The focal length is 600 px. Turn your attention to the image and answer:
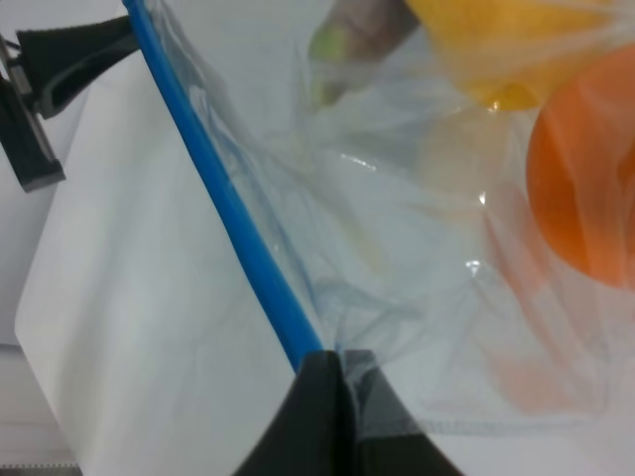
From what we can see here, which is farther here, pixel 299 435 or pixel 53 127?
pixel 53 127

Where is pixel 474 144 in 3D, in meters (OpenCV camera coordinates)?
(0.074, -0.045, 0.291)

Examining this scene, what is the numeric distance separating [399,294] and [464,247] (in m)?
0.04

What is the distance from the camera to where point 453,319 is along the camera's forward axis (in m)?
0.27

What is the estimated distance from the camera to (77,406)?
53.9 centimetres

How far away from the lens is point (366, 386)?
0.327 feet

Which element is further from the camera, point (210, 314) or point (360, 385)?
point (210, 314)

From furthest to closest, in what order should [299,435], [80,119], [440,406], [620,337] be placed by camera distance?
[80,119]
[440,406]
[620,337]
[299,435]

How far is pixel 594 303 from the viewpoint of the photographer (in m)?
0.23

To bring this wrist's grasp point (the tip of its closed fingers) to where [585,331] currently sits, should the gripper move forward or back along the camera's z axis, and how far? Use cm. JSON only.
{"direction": "forward", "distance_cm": 10.5}

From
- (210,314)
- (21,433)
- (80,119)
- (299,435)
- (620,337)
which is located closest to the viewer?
(299,435)

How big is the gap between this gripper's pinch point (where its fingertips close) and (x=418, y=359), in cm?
16.1

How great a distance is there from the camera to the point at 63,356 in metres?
0.59

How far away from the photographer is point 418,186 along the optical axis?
304mm

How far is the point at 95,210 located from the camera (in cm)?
60.4

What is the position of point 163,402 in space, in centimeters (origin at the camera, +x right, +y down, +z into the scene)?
(-11.2, 11.7, 43.6)

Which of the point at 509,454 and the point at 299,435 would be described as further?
the point at 509,454

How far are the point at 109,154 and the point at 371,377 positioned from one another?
22.11 inches

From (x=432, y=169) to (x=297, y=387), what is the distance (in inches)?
8.62

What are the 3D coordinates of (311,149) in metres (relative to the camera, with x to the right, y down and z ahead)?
(-0.005, -0.054, 0.364)

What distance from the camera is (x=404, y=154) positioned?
0.32m

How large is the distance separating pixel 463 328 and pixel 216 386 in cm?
19.3

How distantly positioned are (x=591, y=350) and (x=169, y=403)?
11.89 inches

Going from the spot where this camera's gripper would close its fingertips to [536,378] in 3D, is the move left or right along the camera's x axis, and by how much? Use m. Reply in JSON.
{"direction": "right", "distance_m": 0.081}

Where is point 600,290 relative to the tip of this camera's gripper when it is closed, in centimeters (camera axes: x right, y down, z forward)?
(10.1, -1.1, 10.4)

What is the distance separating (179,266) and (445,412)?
26.5 centimetres

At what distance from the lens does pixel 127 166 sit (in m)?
0.57
